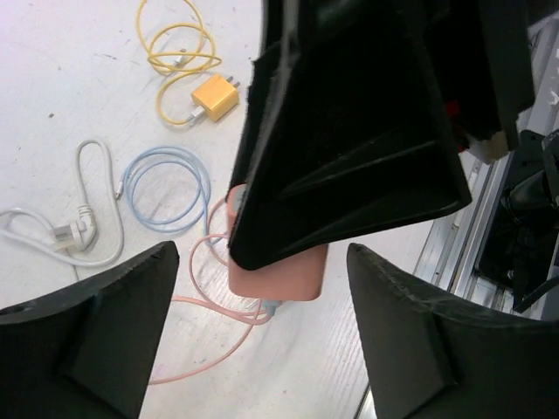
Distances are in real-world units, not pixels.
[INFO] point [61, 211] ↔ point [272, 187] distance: 37.7 cm
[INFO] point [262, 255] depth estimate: 12.4 cm
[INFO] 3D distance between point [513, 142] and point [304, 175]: 5.9 cm
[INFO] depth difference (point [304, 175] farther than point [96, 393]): 2.1 cm
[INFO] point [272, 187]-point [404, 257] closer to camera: Point [272, 187]
